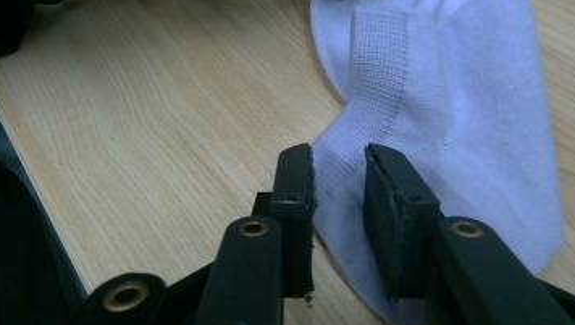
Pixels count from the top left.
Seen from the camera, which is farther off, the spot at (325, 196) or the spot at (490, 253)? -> The spot at (325, 196).
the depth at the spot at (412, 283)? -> 7.1 centimeters.
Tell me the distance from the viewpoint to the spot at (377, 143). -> 9.3 centimeters.
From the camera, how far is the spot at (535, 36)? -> 10.6 centimeters.
